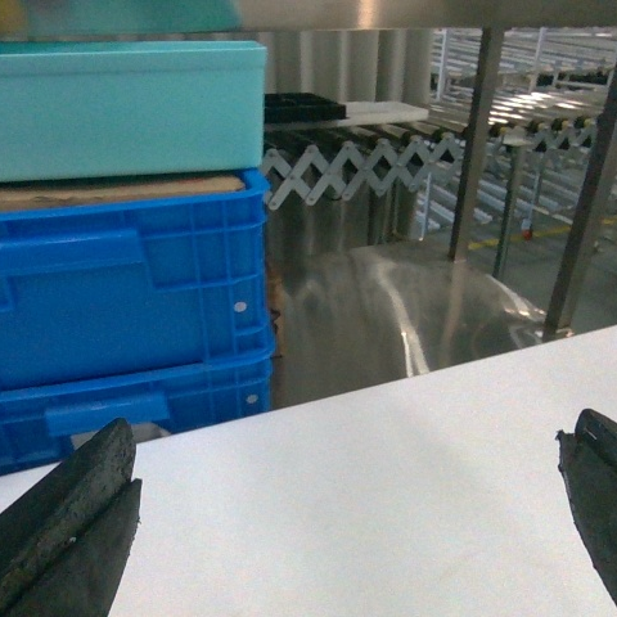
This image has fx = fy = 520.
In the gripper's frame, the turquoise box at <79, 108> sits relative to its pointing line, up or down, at 0.005 metres up.
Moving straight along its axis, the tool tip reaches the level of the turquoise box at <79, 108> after 0.359 metres.
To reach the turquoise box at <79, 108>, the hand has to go left.
